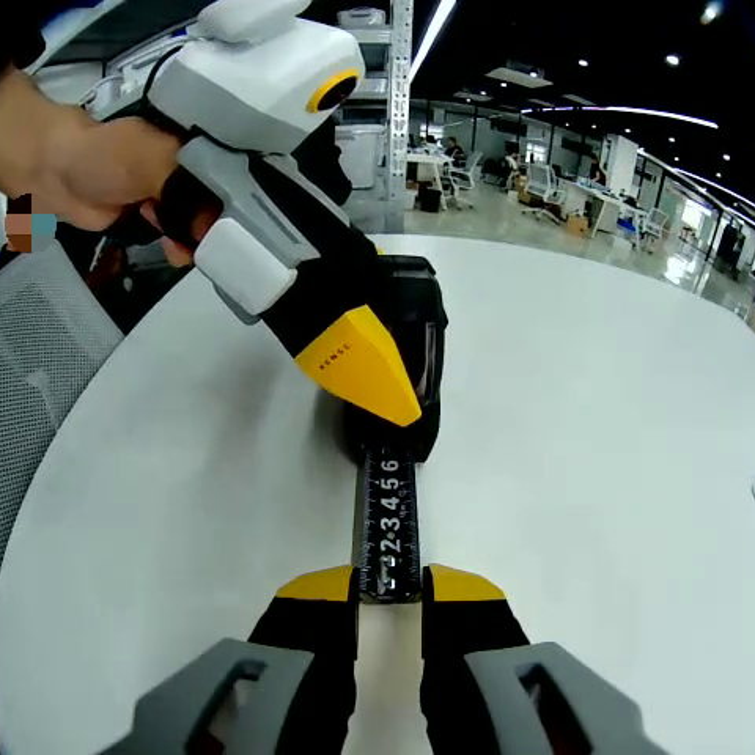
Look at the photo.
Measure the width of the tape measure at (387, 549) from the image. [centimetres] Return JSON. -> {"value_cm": 2.1}
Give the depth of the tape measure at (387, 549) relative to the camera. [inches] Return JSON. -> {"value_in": 4.4}
